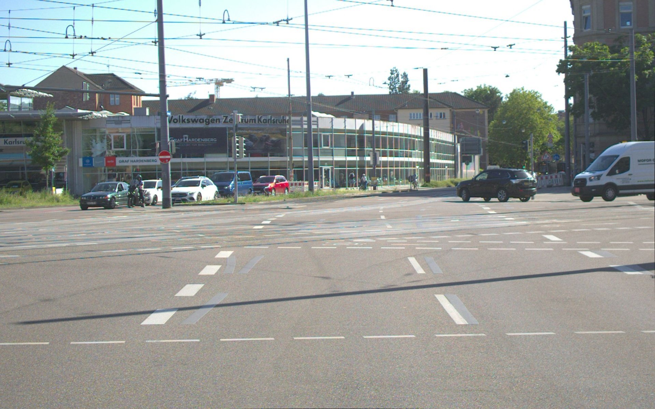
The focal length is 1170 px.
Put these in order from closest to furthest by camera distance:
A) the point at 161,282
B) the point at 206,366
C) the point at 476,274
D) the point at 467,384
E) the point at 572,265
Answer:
the point at 467,384 → the point at 206,366 → the point at 161,282 → the point at 476,274 → the point at 572,265

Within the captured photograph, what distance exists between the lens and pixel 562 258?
69.5 feet

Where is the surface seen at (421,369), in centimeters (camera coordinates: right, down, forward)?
(79, 138, 958)

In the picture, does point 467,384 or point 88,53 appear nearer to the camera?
point 467,384

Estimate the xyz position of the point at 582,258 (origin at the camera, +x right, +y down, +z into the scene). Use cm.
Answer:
(466, 105, 2115)

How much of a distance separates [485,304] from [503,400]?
634 cm

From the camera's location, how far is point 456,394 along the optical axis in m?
8.39

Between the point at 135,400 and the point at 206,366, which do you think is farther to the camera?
the point at 206,366

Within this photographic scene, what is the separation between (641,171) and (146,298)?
40.7m

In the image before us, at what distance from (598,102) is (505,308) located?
207 feet

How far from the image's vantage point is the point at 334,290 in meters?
16.0

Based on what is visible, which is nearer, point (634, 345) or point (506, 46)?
point (634, 345)

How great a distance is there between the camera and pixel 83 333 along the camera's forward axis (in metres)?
11.7

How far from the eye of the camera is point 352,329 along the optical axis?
1197 cm

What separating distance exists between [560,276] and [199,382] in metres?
10.1

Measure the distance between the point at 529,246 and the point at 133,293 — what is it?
34.5 feet

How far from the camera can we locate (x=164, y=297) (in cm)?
1520

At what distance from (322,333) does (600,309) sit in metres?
3.91

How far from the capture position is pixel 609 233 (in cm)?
2759

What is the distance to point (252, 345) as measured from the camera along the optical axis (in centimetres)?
1088

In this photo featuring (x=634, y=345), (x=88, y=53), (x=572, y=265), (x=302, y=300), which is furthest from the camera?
(x=88, y=53)

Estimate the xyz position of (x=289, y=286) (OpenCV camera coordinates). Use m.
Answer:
(-0.51, 1.21, 16.46)

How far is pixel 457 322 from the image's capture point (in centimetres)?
1265
